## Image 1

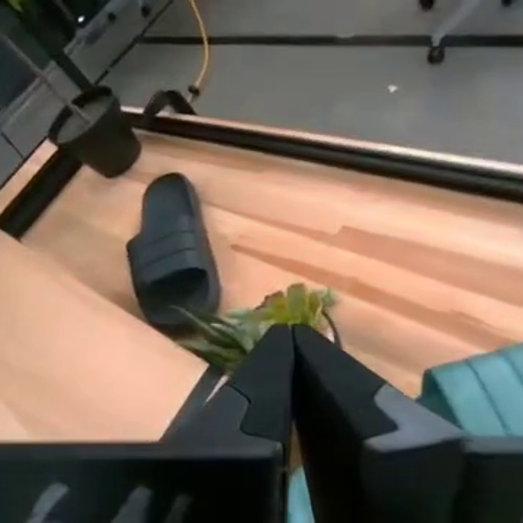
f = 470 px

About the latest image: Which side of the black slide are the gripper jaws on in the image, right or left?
right

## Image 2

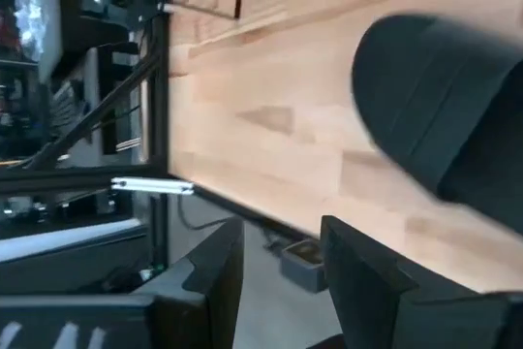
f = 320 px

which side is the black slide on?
right

